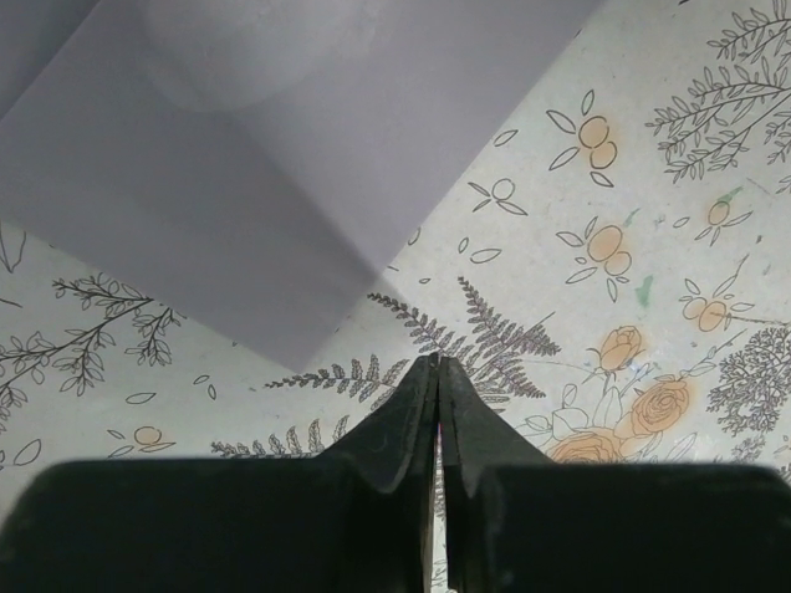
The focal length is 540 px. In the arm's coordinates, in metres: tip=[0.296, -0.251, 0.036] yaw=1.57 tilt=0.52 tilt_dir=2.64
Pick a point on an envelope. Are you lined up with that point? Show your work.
Envelope: at (236, 139)
Where the gripper would land: (418, 328)
Offset right in the image: about -0.046 m
Offset up in the image: about 0.060 m
Image right, in the arm's axes = (cos(yaw), sin(yaw)) = (cos(1.57), sin(1.57)) = (0.001, 1.000)
Image up, in the arm's axes = (-sin(yaw), cos(yaw)) = (-1.000, 0.001)
Move = offset right * image right + offset up * image up = -0.046 * (0.001, 1.000) + 0.060 * (-1.000, 0.001) = (-0.060, -0.046) m
Goal = tip + move = (0.296, -0.251) + (-0.060, -0.046) = (0.236, -0.297) m
Length of the move = sqrt((-0.060)^2 + (-0.046)^2) = 0.076 m
Lined up (within 0.02 m)? 0.076 >= 0.02, so no
